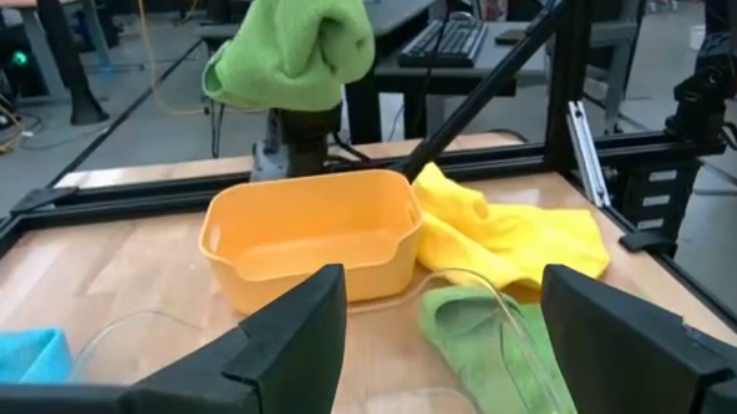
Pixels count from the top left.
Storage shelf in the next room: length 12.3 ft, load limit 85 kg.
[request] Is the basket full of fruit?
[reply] No, it looks empty.
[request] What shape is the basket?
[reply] Roughly rectangular with rounded corners
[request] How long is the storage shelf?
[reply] 12.3 ft
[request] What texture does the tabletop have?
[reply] It has a light wood grain with a slightly glossy surface.
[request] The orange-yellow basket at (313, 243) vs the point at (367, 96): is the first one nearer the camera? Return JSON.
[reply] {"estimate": true}
